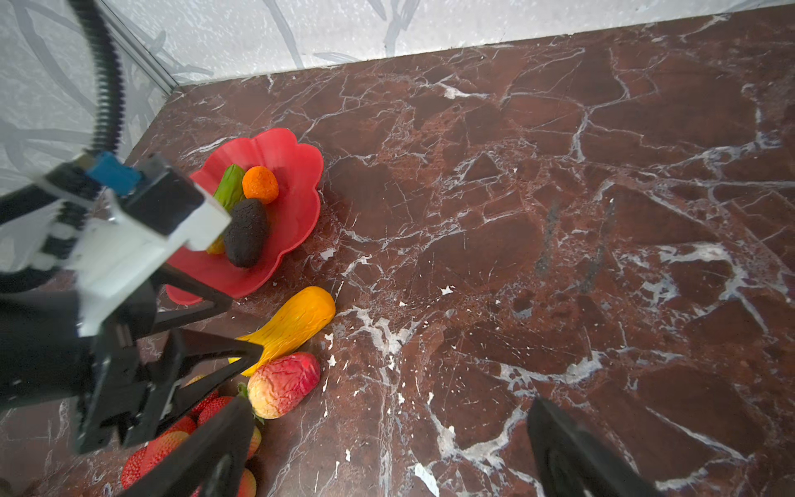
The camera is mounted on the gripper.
From the end effector fingertips to the red scalloped fruit bowl at x=274, y=150 it is 41.4 cm.
The separation between the fingertips and the dark avocado at x=246, y=232 measures 32.3 cm.
Horizontally, the small orange at x=261, y=185 is offset from the gripper to the left.
The small orange at x=261, y=185 sits 39.1 cm from the camera.
